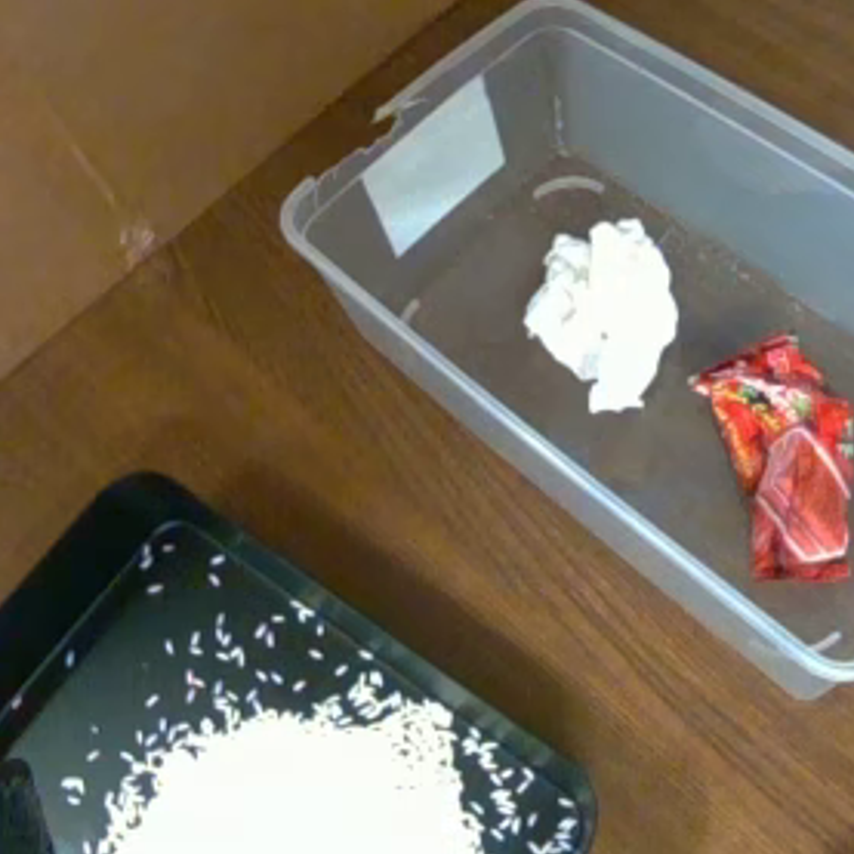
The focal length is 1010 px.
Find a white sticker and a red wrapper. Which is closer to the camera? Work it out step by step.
White sticker: pixel (448, 155), depth ≈ 50.7 cm
Red wrapper: pixel (781, 417), depth ≈ 44.1 cm
Comparison: 44.1 < 50.7
Closer: red wrapper
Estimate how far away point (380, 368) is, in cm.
51.7
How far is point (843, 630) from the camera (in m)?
0.43
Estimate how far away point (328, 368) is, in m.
0.52
